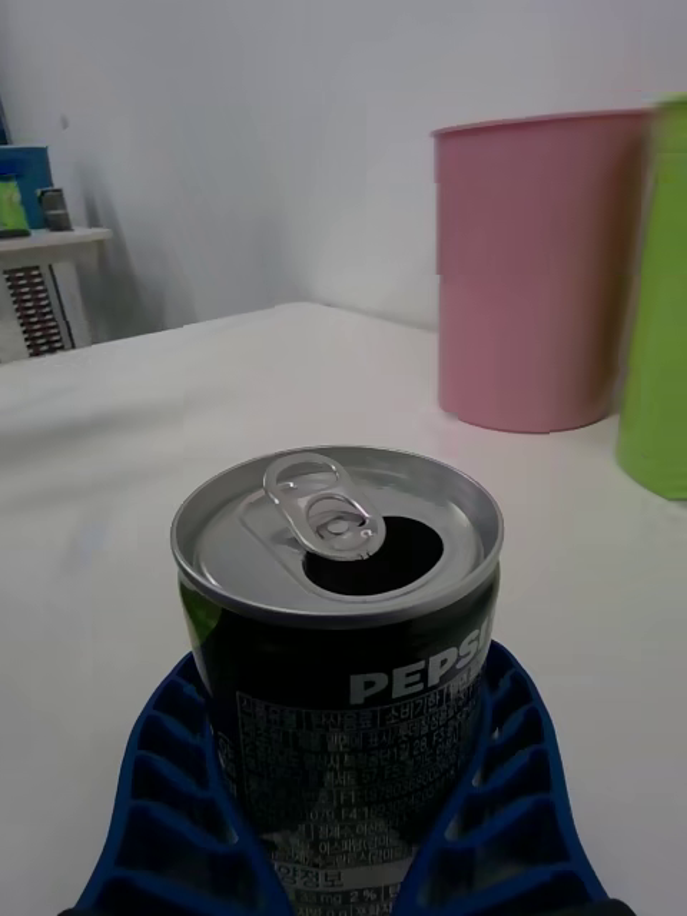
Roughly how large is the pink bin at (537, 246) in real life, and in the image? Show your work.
Actual size: about 21.9 cm
Opposite edges: (541, 119), (546, 431)
Size in the image = sqrt((546 - 541)^2 + (431 - 119)^2) = 312 px
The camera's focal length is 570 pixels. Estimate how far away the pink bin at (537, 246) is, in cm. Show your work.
Distance from the camera = focal length * actual size / size in the image = 570 * 21.9 / 312 = 40.0 cm
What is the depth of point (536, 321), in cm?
41.1
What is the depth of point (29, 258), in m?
1.357
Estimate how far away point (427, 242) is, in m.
0.719
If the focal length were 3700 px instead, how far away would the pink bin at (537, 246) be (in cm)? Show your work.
Distance from the camera = focal length * actual size / size in the image = 3700 * 21.9 / 312 = 259.7 cm
